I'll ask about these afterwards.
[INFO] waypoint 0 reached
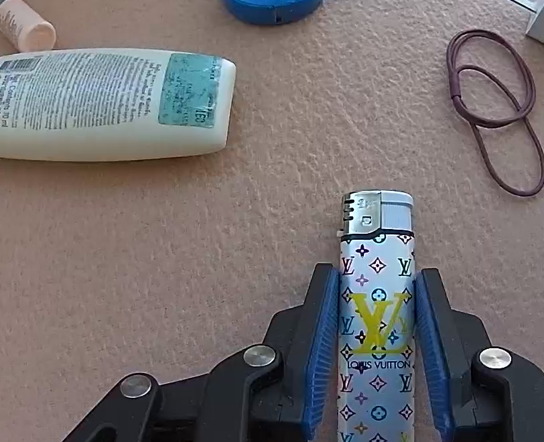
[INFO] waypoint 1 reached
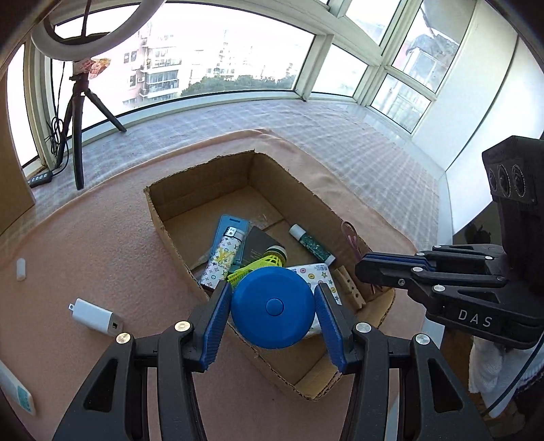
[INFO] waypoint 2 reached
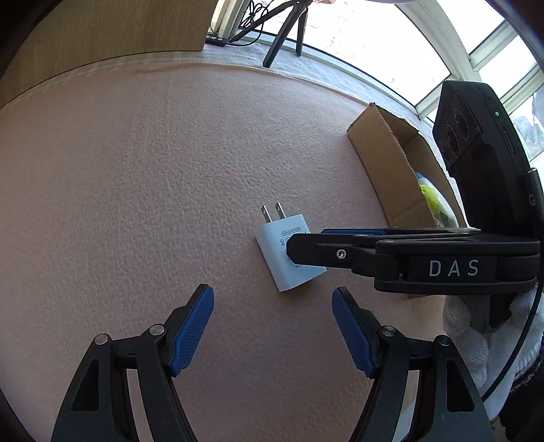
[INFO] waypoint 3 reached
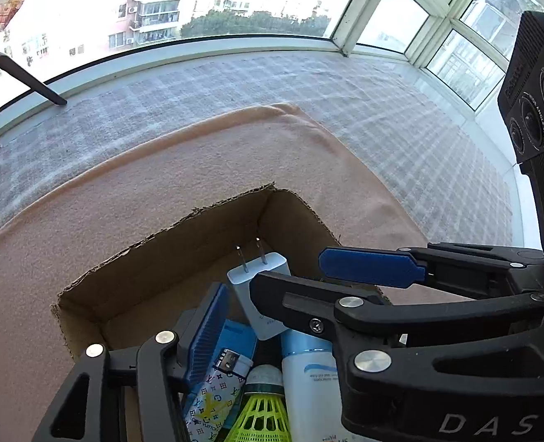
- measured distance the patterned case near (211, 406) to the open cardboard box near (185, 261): 10.3cm
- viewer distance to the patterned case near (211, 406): 13.0cm
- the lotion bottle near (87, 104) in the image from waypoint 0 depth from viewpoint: 14.4cm
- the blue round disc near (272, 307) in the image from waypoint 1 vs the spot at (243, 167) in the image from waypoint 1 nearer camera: the blue round disc near (272, 307) in the image from waypoint 1
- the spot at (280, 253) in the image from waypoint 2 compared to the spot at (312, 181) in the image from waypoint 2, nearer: the spot at (280, 253) in the image from waypoint 2
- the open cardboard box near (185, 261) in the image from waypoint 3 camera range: 17.6cm
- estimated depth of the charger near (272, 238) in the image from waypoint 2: 15.2cm
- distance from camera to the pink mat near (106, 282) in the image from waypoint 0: 15.0cm
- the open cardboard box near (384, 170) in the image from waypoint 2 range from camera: 24.4cm
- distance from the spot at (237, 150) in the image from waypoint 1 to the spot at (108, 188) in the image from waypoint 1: 26.2cm
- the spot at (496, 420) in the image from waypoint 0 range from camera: 6.3cm
